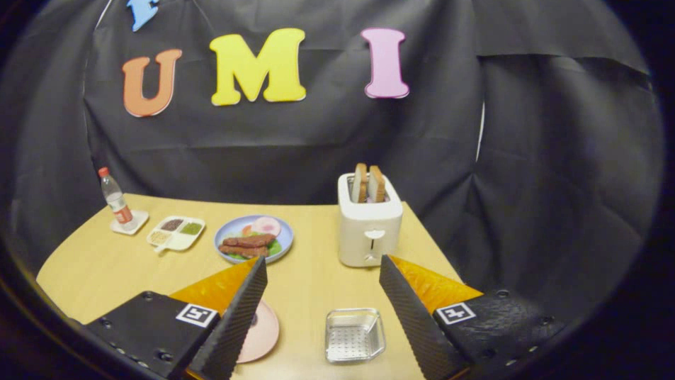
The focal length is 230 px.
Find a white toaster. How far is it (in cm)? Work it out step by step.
Position in the image: (371, 219)
Endpoints: (340, 220), (401, 218)
Span in pixels = sqrt((401 - 340)^2 + (220 - 218)^2) = 61 px
True span ≈ 11.1 cm
Depth = focal length * true span / span in pixels = 230 * 11.1 / 61 = 41.9 cm
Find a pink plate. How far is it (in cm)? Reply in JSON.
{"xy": [264, 316], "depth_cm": 27.8}
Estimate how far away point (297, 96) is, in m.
0.756
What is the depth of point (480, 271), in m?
0.677
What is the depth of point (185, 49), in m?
0.646
